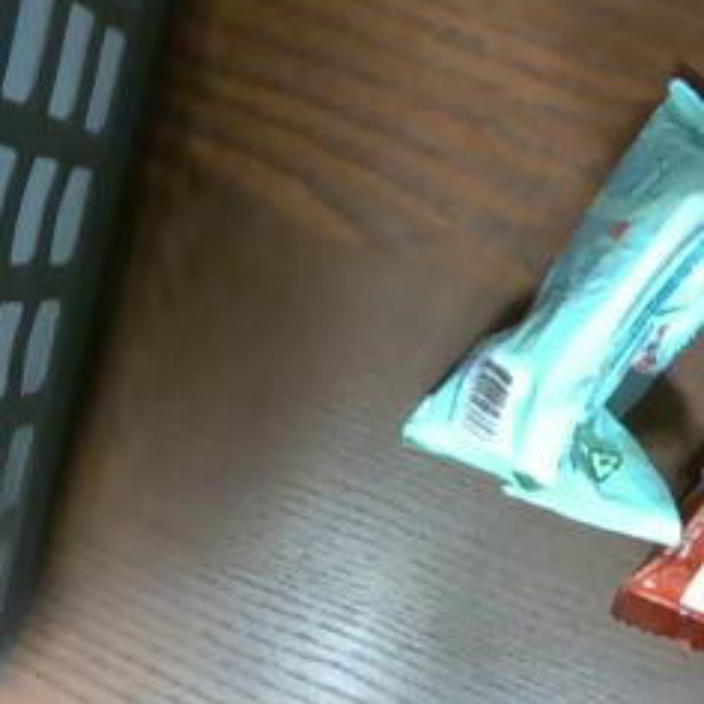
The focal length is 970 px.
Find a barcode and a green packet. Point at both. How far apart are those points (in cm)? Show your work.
Barcode: at (493, 380), depth ≈ 26.0 cm
Green packet: at (678, 243), depth ≈ 23.9 cm
Gap in the image plane ≈ 5.5 cm
Depth gap = 26.0 - 23.9 = 2.1 cm
Total distance = √(gap in the image plane² + depth gap²) = √(5.5² + 2.1²) = 5.9 cm
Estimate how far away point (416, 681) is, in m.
0.315
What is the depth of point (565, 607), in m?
0.304
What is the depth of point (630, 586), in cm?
27.4
